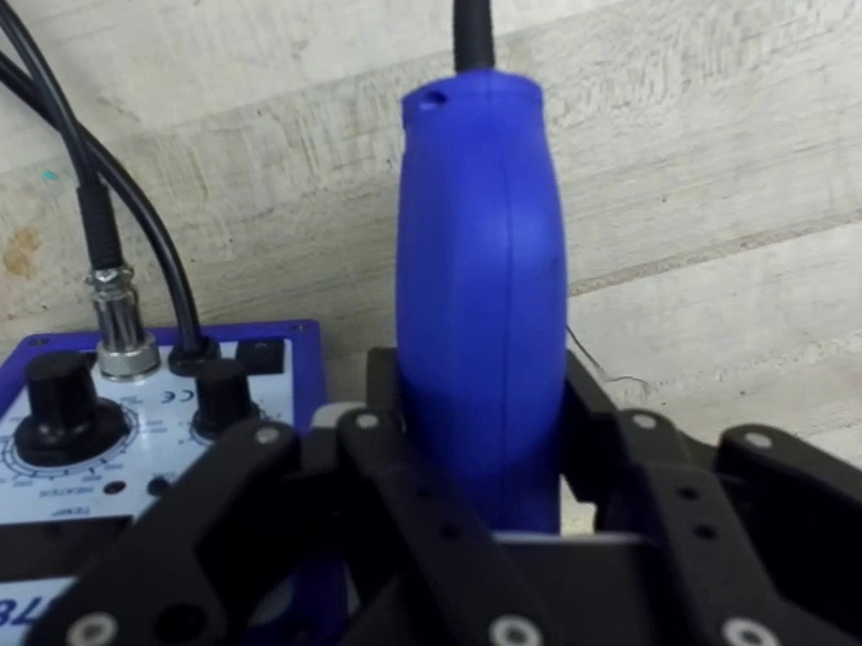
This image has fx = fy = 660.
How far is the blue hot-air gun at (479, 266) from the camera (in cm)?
13.2
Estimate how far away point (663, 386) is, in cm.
26.0
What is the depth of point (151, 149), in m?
0.206
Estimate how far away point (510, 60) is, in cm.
20.3
